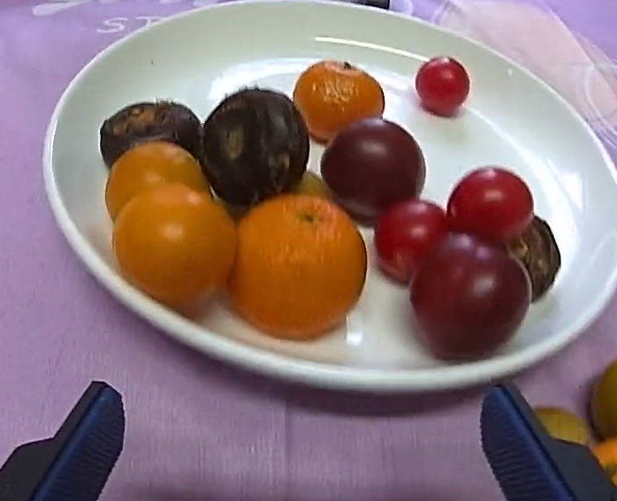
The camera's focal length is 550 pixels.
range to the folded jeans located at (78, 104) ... No folded jeans in this image.
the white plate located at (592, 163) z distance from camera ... 23.8 cm.
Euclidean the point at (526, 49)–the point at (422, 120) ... 15.0 cm.
